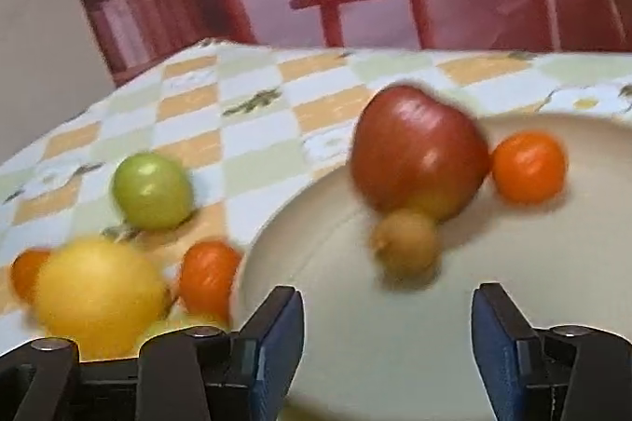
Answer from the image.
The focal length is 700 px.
**Question:** I'd like to know which is nearer the camera: the tangerine seen at x=528, y=164 or the beige plate.
**Answer:** the beige plate

**Question:** In the real world, how wide is the tangerine seen at x=528, y=164?
**Answer:** 3.4 cm

**Question:** For the log: distance between the beige plate seen at x=622, y=257 and the red apple seen at x=419, y=152?
**Answer:** 9.4 cm

